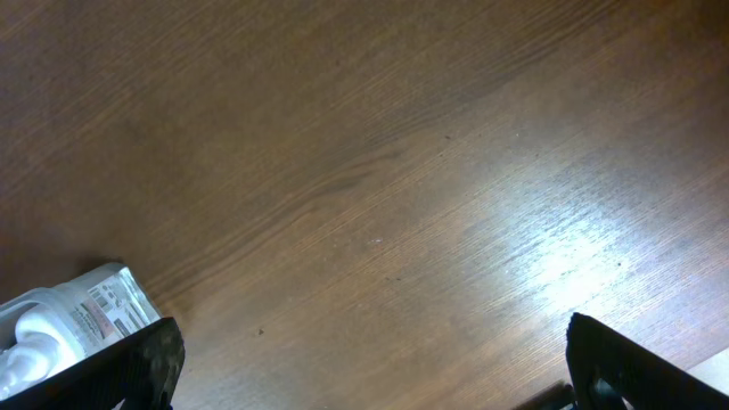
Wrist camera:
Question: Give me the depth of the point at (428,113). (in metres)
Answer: 0.340 meters

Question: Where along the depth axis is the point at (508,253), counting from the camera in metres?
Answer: 0.371 meters

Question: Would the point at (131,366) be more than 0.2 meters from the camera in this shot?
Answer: No

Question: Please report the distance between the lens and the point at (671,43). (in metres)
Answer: 0.334 meters

